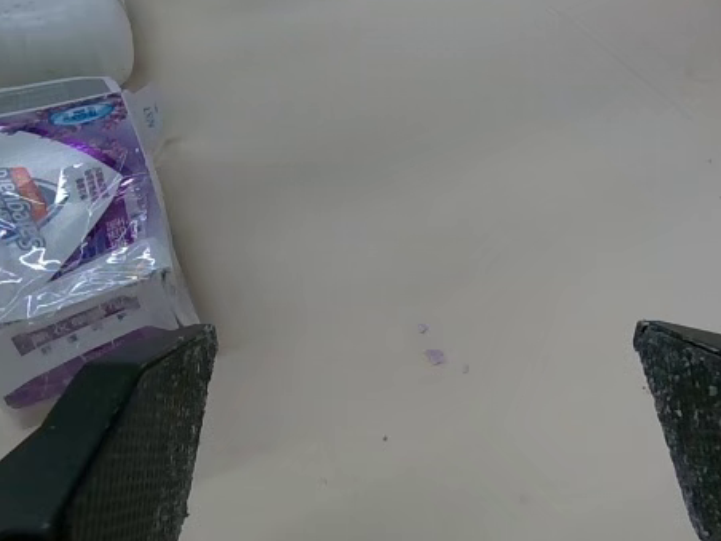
In camera coordinates, the point at 225,213 has a depth of 21cm.
The point at 468,363 appears at a camera distance of 17cm.
The distance from the camera to the point at 2,283 is 16cm.
Relative to the camera, the point at 80,345 sits at a depth of 16cm.
